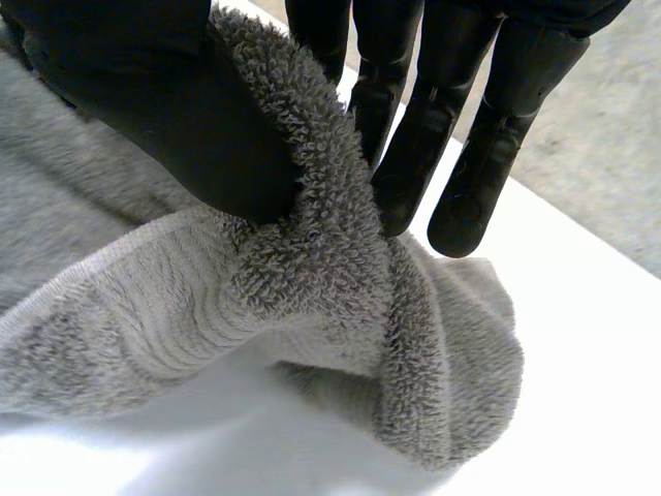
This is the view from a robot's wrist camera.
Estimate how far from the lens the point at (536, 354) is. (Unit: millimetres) 414
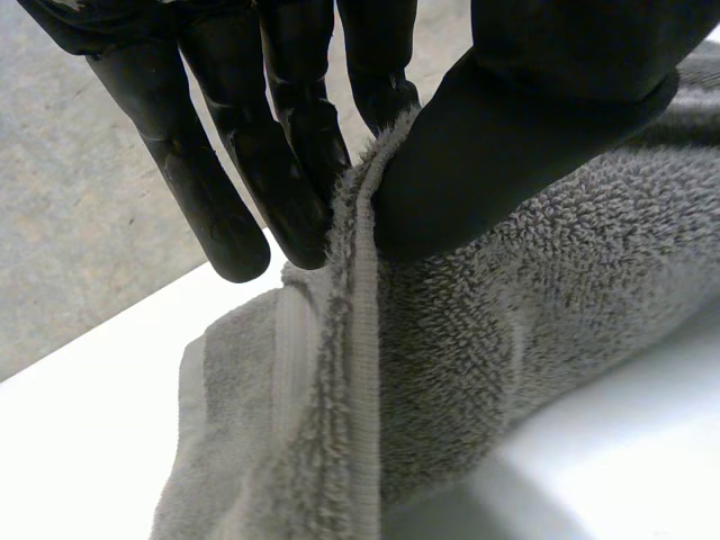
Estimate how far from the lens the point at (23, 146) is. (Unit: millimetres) 524
